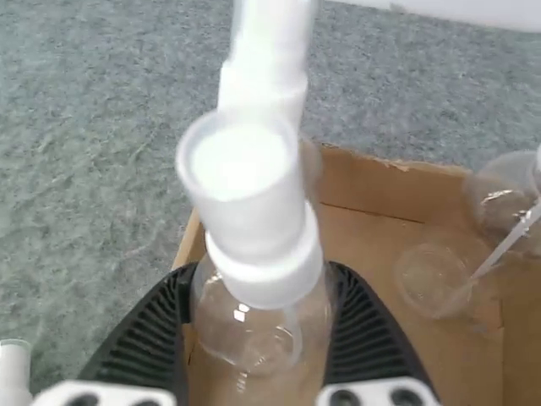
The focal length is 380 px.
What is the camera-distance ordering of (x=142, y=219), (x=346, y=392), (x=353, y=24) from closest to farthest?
(x=346, y=392) < (x=142, y=219) < (x=353, y=24)

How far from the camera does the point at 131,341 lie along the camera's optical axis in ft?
0.291

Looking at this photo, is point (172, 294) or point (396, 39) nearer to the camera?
point (172, 294)

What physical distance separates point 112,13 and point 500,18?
0.333m

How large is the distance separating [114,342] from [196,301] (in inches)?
1.09

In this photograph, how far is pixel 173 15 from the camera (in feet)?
1.079

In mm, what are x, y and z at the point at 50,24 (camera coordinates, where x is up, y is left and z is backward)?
(150, 184, -325)

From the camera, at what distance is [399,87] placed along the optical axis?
1.044ft

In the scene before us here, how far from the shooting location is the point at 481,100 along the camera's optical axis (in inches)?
12.18

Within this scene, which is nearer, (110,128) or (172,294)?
(172,294)

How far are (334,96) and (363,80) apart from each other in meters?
0.029

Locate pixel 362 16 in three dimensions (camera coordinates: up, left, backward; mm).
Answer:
(165, -84, -345)

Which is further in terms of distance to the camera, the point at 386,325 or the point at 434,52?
the point at 434,52

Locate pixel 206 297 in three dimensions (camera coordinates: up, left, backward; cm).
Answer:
(-2.7, 1.7, -10.9)

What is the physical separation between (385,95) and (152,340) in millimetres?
283

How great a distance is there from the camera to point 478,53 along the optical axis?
321 millimetres

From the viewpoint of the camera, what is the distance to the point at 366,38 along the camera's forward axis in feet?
1.093

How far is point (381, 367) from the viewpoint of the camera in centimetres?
8.6

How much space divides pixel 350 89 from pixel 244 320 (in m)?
0.260

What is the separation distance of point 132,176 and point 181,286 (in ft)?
0.549

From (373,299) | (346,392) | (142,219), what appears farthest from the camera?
(142,219)

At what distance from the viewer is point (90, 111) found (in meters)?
0.285

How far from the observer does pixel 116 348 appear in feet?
0.281
